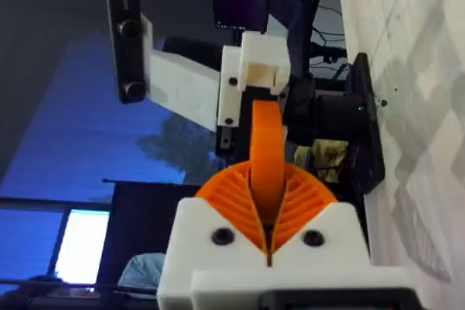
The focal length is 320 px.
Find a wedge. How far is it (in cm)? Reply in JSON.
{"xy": [266, 159], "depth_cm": 17.1}
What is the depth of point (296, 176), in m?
0.176
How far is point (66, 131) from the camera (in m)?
2.503
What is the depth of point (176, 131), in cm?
260.3
